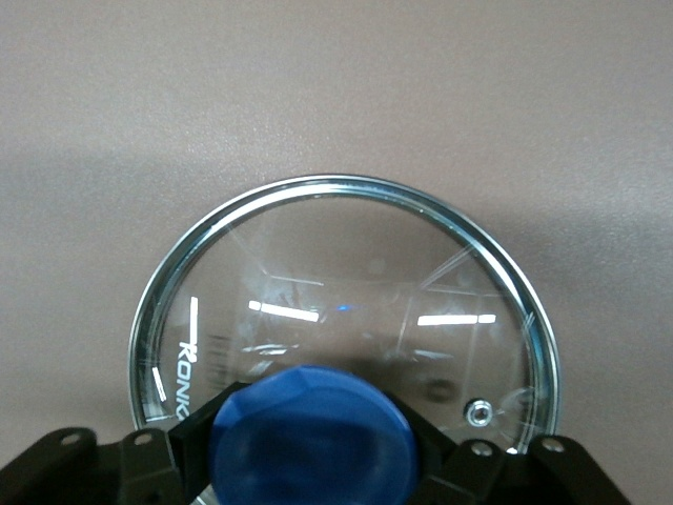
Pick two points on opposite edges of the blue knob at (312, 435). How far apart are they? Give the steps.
Actual size ≈ 5.8 cm
Opposite edges: (211, 435), (413, 435)
Size in the image = 413 - 211 = 202 px
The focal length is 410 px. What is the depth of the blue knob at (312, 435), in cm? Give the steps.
Depth = focal length * actual size / size in the image = 410 * 5.8 / 202 = 11.8 cm
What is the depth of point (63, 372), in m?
0.181
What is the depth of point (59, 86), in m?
0.164
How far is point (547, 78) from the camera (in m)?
0.147
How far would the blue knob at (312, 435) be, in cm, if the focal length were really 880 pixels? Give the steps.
Depth = focal length * actual size / size in the image = 880 * 5.8 / 202 = 25.3 cm
